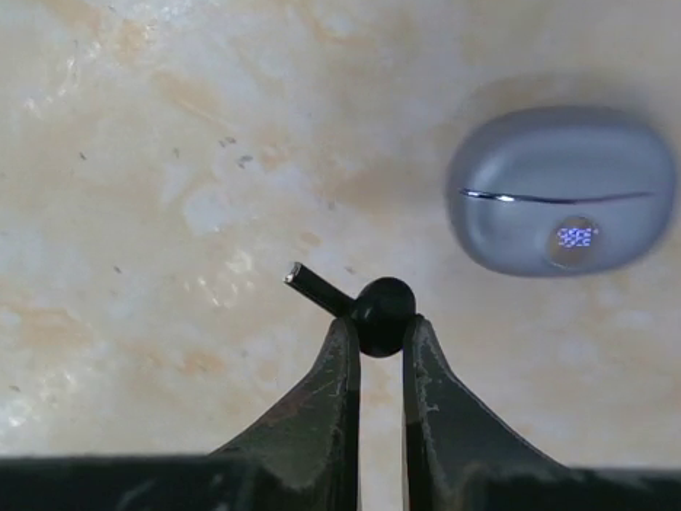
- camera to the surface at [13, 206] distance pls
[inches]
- roughly 7.5 inches
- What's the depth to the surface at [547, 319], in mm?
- roughly 206 millimeters
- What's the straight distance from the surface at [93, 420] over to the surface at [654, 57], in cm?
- roughly 21.5 centimeters
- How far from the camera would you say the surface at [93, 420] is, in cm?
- roughly 22.8 centimeters
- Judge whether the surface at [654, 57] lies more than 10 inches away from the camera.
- nope
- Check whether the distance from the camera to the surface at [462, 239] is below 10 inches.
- yep
